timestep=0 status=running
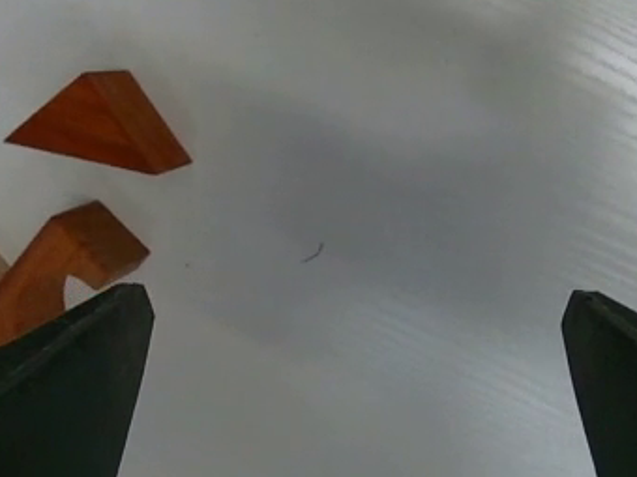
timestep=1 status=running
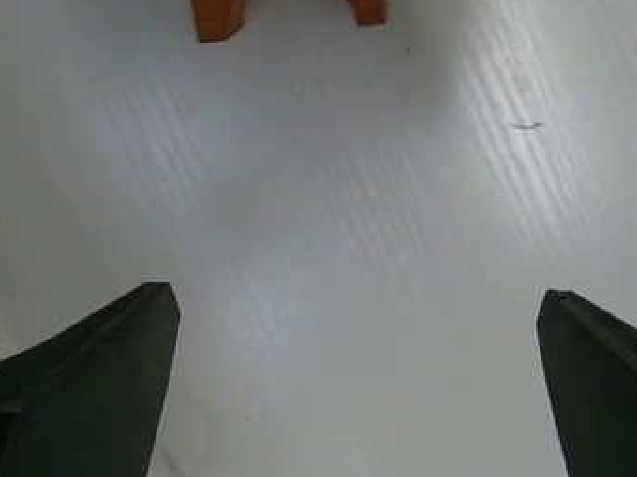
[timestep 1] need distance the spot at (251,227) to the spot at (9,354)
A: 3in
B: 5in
B
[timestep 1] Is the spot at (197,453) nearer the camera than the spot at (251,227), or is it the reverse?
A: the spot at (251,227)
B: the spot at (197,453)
A
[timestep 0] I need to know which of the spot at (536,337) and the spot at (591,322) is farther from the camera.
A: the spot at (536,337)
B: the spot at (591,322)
A
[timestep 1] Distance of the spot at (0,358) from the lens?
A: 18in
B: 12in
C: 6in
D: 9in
B
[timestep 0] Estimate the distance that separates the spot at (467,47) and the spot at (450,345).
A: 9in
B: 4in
B
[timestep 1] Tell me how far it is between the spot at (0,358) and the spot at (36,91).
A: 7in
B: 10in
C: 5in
C
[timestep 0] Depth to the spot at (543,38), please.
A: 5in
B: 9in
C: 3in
B
